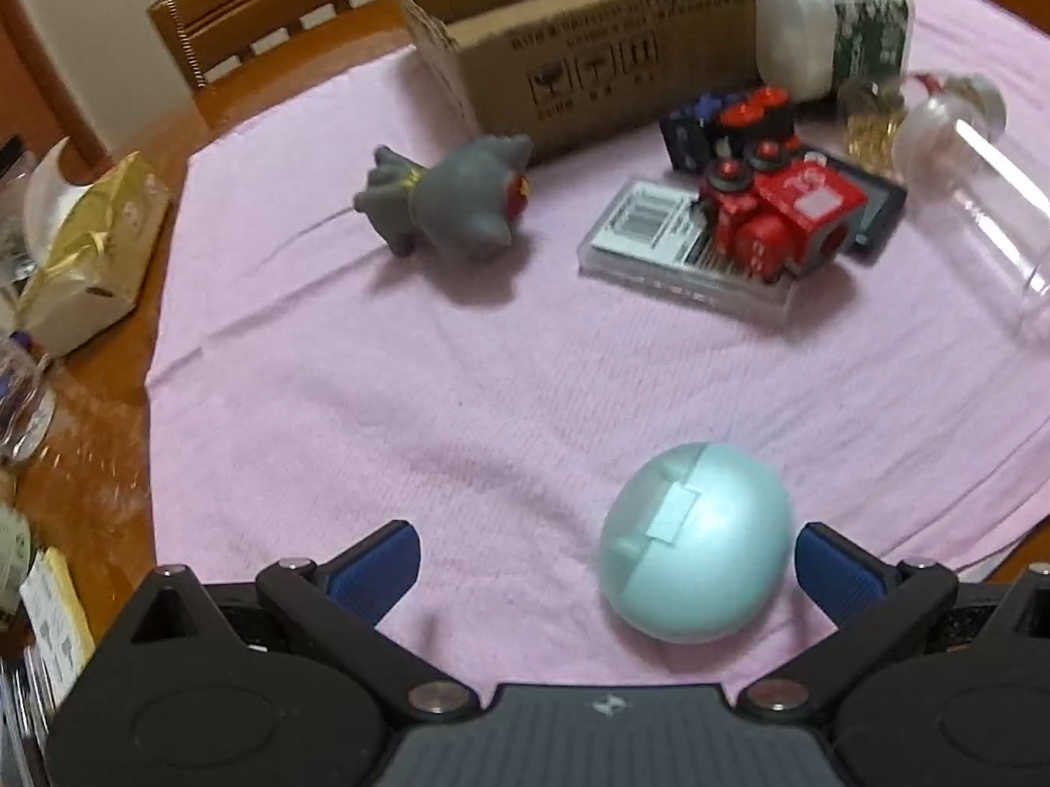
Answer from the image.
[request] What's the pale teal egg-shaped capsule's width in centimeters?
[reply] 5.3cm
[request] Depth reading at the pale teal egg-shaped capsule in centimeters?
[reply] 14.7cm
